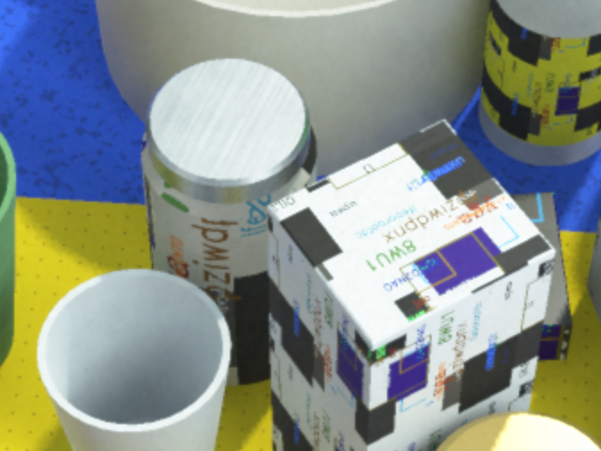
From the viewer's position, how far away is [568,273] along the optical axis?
0.970 meters

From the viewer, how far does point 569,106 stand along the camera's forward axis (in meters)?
0.975

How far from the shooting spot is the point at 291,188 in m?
0.837

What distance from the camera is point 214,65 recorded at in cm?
85.1

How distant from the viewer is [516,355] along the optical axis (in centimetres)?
79.5
